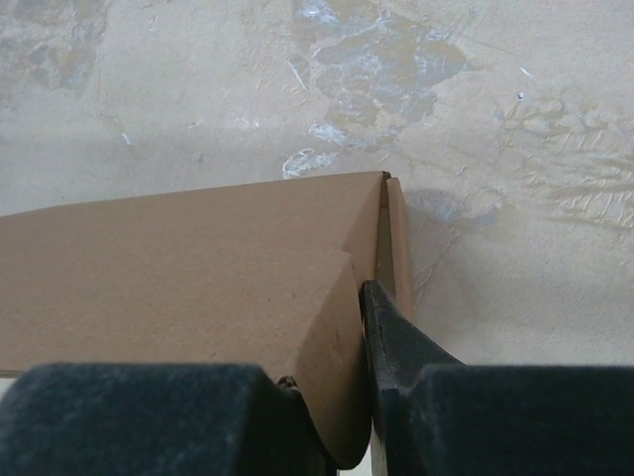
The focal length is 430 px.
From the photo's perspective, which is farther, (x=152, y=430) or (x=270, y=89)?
(x=270, y=89)

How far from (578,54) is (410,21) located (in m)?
0.088

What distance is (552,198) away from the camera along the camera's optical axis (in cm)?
20.5

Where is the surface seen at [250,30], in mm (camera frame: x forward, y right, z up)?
(258, -38, 122)

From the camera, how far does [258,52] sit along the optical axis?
0.256m

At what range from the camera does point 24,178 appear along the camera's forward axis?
0.977 feet

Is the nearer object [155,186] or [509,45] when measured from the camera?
[509,45]

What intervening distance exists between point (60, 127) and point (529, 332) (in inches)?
12.07

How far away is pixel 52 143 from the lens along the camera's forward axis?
0.962 feet

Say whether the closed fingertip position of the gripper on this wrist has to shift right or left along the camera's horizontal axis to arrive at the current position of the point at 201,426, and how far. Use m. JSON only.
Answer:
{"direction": "left", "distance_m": 0.022}

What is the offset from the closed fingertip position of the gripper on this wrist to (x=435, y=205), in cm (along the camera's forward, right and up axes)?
(7.3, 4.9, 3.5)

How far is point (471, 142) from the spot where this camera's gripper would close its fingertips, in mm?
118

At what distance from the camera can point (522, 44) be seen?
21.3cm

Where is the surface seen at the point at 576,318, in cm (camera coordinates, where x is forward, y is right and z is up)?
(19.9, 12.8, -4.0)

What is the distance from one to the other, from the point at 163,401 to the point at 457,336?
203mm

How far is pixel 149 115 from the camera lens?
0.274 metres

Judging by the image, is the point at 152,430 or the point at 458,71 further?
the point at 458,71

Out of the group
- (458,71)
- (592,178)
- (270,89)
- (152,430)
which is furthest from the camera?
(270,89)

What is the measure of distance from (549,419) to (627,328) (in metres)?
0.212

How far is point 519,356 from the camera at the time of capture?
0.673 feet

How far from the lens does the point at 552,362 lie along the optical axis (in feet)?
0.658

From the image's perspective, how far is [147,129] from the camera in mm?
274

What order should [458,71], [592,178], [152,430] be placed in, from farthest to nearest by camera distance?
[458,71]
[592,178]
[152,430]

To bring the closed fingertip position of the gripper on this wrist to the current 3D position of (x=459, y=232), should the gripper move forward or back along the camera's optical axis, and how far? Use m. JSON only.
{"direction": "forward", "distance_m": 0.068}

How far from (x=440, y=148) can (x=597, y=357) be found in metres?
0.130

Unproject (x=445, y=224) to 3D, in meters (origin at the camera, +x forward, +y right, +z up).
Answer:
(0.219, 0.067, 0.007)

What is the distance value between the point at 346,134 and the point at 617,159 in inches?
5.45
